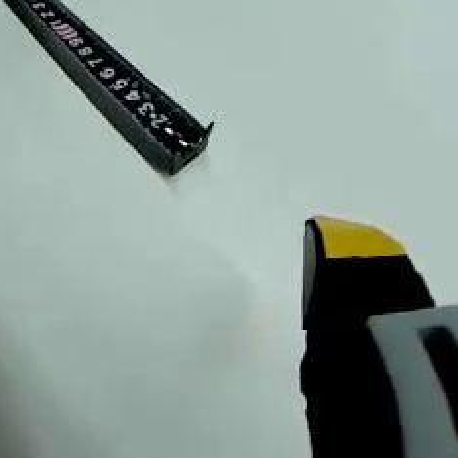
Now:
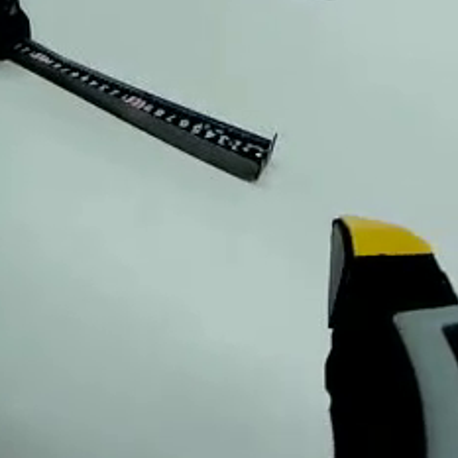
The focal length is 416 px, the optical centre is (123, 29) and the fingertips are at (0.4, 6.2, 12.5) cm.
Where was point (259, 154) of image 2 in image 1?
[184, 143]
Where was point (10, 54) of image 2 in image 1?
out of view
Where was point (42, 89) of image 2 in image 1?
out of view
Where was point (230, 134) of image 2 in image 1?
[158, 104]
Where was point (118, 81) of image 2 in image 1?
[58, 1]
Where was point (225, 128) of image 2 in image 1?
[154, 94]
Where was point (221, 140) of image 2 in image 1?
[142, 108]
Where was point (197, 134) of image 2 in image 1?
[116, 92]
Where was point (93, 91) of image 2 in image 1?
[27, 7]
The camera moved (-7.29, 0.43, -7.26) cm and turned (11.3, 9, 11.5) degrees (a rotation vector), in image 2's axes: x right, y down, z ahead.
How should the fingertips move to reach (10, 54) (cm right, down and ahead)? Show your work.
In image 1: out of view, so can't triangulate
Depth: about 35.8 cm
Right of the camera: about -9.9 cm
Down from the camera: about 2.2 cm
Offset = (right, down, depth) - fingertips = (-9.9, 2.2, 35.8) - (0.4, 6.2, 12.5) = (-10.3, -4.0, 23.3) cm
If I closed now, would that point be between the fingertips? no
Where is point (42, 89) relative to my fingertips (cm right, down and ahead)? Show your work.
In image 1: out of view, so can't triangulate
Depth: about 32.7 cm
Right of the camera: about -6.5 cm
Down from the camera: about 4.8 cm
Offset = (right, down, depth) - fingertips = (-6.5, 4.8, 32.7) - (0.4, 6.2, 12.5) = (-6.9, -1.4, 20.2) cm
If I closed now, would that point be between the fingertips? no
